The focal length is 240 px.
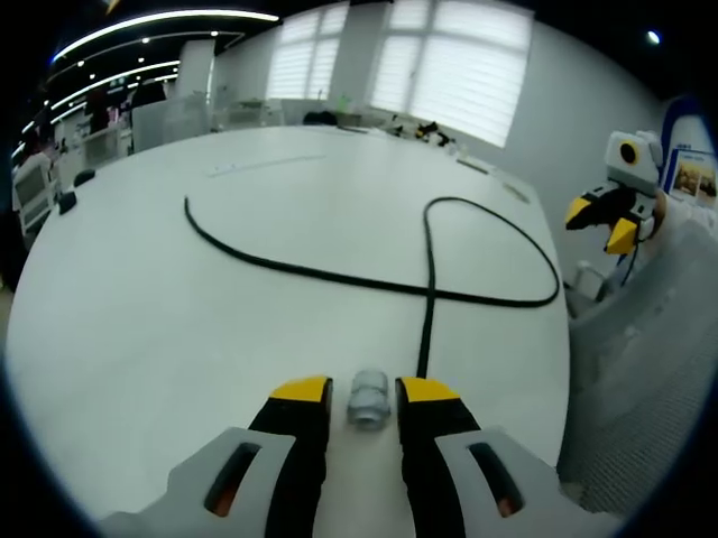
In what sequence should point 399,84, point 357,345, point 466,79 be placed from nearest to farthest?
1. point 357,345
2. point 466,79
3. point 399,84

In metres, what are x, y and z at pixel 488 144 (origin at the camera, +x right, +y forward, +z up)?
(1.217, 1.820, 1.229)

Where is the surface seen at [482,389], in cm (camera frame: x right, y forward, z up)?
(8.4, 13.6, -8.3)

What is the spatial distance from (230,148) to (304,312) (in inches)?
23.44

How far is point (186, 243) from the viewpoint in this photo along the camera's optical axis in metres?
0.190

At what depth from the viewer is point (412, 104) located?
203.1cm

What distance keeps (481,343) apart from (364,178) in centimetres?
36.4

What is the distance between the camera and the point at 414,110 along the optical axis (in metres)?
2.059

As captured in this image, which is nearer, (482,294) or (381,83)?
(482,294)

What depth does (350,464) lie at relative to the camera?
0.294ft

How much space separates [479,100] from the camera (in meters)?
1.638

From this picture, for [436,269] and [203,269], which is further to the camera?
[436,269]

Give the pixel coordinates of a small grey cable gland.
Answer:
[369,399]

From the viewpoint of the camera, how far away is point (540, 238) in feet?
1.405

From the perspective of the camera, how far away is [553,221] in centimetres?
174.5

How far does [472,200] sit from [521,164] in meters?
1.945

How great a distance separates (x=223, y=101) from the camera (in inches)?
127.89

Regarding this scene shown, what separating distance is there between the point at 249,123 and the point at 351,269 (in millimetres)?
2930
